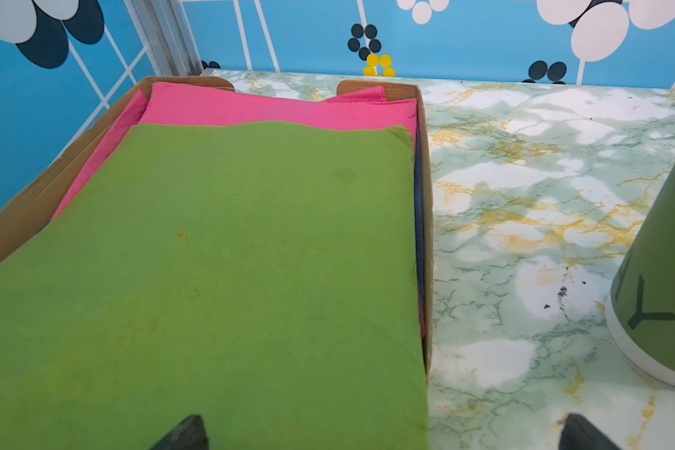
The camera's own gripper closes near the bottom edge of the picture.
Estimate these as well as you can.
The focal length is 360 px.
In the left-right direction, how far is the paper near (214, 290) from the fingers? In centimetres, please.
Approximately 6.9 centimetres left.

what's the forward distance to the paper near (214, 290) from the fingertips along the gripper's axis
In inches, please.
2.5 inches in the pointing direction.

